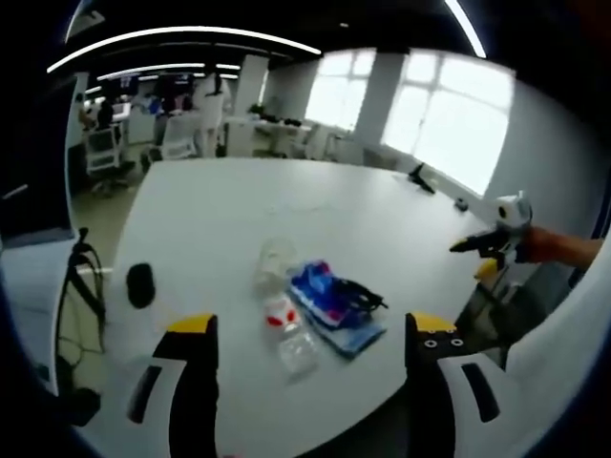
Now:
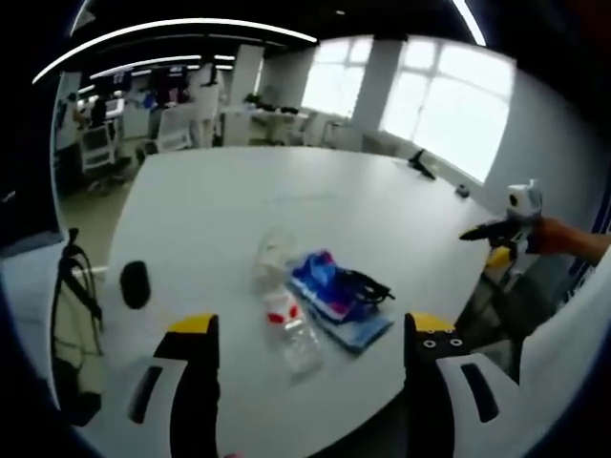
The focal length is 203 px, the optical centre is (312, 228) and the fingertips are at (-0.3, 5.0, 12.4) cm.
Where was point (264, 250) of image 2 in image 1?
[266, 258]
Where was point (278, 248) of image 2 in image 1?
[279, 256]
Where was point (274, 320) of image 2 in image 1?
[273, 323]
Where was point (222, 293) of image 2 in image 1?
[224, 297]
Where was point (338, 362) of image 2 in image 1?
[332, 365]
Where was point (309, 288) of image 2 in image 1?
[307, 296]
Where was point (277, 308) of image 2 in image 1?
[276, 312]
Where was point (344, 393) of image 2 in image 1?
[337, 394]
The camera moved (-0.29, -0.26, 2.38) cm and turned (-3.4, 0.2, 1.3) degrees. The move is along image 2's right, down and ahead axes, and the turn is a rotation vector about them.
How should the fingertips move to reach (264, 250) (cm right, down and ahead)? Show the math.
In image 1: (266, 258)
Lens distortion: small
With the camera's turn undone = (266, 258) rotated by (3.4, -0.2, -1.3) degrees = (266, 247)
Disparity in y = 247 - 250 = -3 px, too small to triangulate
Depth ≈ 35.5 cm
Right of the camera = (x - centre x) · depth / focal length = (264 - 312) · 35.5 / 203 = -8.4 cm
Down from the camera = (y - centre y) · depth / focal length = (250 - 228) · 35.5 / 203 = 3.8 cm
Offset = (right, down, depth) - fingertips = (-8.4, 3.8, 35.5) - (-0.3, 5.0, 12.4) = (-8.1, -1.2, 23.1) cm
Between the fingers? no
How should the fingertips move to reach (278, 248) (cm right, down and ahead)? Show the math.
In image 1: (279, 256)
Lens distortion: small
With the camera's turn undone = (279, 256) rotated by (3.4, -0.2, -1.3) degrees = (279, 245)
Disparity in y = 245 - 248 = -3 px, too small to triangulate
Depth ≈ 36.2 cm
Right of the camera = (x - centre x) · depth / focal length = (278 - 312) · 36.2 / 203 = -6.1 cm
Down from the camera = (y - centre y) · depth / focal length = (248 - 228) · 36.2 / 203 = 3.6 cm
Offset = (right, down, depth) - fingertips = (-6.1, 3.6, 36.2) - (-0.3, 5.0, 12.4) = (-5.8, -1.4, 23.8) cm
Between the fingers? no
